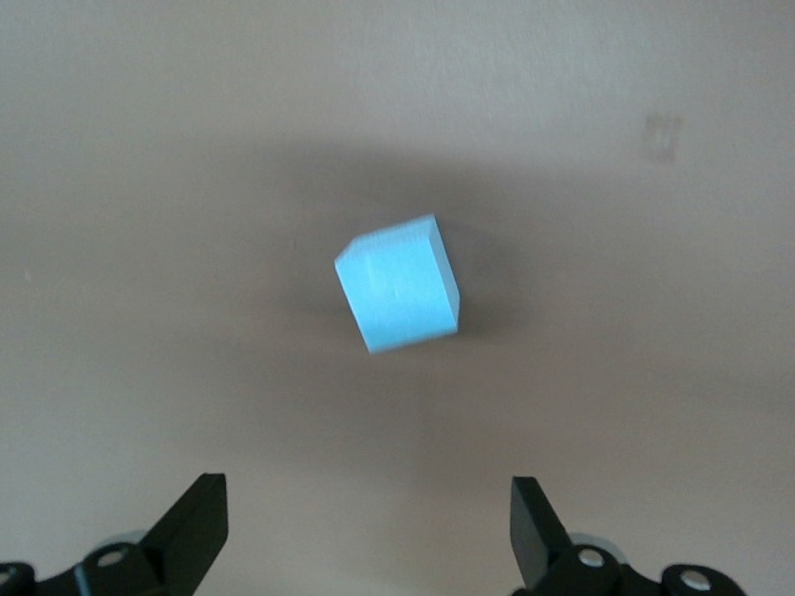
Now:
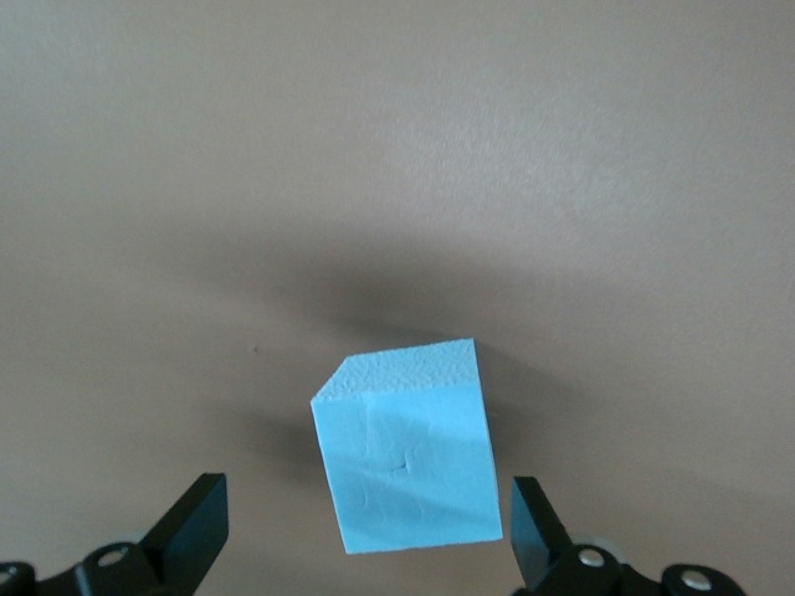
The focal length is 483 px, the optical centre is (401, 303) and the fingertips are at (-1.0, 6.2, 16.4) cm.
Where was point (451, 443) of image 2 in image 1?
[418, 276]
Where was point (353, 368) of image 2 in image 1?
[359, 242]
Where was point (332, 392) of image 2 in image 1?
[346, 256]
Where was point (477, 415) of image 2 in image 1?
[430, 256]
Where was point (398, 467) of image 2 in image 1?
[390, 296]
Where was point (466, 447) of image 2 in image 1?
[428, 277]
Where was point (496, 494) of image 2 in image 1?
[449, 303]
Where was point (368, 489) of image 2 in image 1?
[376, 312]
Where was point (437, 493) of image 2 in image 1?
[415, 307]
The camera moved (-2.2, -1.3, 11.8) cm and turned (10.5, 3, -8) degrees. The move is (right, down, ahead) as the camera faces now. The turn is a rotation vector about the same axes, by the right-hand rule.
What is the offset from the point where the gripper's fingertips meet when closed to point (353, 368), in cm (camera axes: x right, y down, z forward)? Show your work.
In image 1: (359, 242)
Lens distortion: small
With the camera's turn undone = (359, 242) rotated by (-10.5, -3, 8) degrees = (337, 323)
Disparity in y = 323 - 368 = -45 px
Pixels from centre = 323 - 303 = 20 px
Depth = (focal length * move down - pixels from centre * move ahead) / disparity = (483 * (-1.3) - 20 * 11.8) / (-45) = (-627.9 - 236) / (-45) = -863.9 / (-45) = 19.2 cm
Right of the camera = (x - centre x) * depth / focal length = (353 - 401) * 19.2 / 483 = -1.9 cm
Down from the camera = (y - centre y) * depth / focal length = (368 - 303) * 19.2 / 483 = 2.6 cm
Offset = (right, down, depth) - fingertips = (-1.9, 2.6, 19.2) - (-1.0, 6.2, 16.4) = (-0.9, -3.6, 2.8) cm
Between the fingers? no
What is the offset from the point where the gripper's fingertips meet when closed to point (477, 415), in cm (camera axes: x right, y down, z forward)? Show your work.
In image 1: (430, 256)
Lens distortion: small
With the camera's turn undone = (430, 256) rotated by (-10.5, -3, 8) degrees = (405, 347)
Disparity in x = 405 - 477 = -72 px
Pixels from centre = 405 - 401 = 4 px
Depth = (focal length * move right - pixels from centre * move ahead) / disparity = (483 * (-2.2) - 4 * 11.8) / (-72) = (-1062.6 - 47.2) / (-72) = -1109.8 / (-72) = 15.4 cm
Right of the camera = (x - centre x) * depth / focal length = (477 - 401) * 15.4 / 483 = 2.4 cm
Down from the camera = (y - centre y) * depth / focal length = (415 - 303) * 15.4 / 483 = 3.6 cm
Offset = (right, down, depth) - fingertips = (2.4, 3.6, 15.4) - (-1.0, 6.2, 16.4) = (3.4, -2.6, -1.0) cm
Between the fingers? no
